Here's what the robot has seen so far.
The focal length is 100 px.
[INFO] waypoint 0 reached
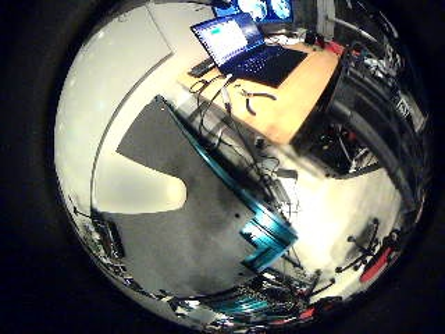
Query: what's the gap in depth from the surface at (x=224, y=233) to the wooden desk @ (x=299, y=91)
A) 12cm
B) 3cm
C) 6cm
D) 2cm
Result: A
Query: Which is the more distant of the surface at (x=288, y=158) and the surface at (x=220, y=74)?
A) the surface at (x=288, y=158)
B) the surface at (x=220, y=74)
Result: A
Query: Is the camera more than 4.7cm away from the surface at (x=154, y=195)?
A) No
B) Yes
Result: B
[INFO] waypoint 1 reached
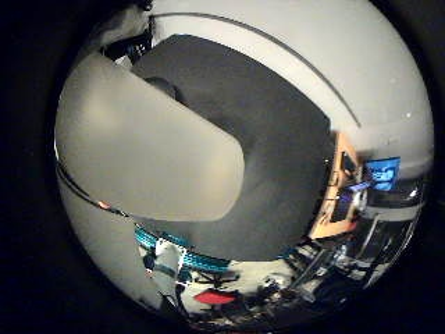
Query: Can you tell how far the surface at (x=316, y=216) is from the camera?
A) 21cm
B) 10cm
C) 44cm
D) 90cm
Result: C
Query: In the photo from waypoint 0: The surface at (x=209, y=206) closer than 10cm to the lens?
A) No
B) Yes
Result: A
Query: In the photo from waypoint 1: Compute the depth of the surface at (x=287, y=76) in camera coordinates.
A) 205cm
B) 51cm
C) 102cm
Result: B
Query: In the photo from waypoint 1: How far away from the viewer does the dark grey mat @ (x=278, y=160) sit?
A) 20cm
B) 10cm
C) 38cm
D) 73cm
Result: C
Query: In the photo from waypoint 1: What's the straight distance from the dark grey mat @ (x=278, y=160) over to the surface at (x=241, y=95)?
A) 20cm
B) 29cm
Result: B
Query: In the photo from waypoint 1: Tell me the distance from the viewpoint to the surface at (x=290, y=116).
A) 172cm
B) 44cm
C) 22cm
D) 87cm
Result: B
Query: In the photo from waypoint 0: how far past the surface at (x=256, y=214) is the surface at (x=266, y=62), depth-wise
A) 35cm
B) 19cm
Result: B
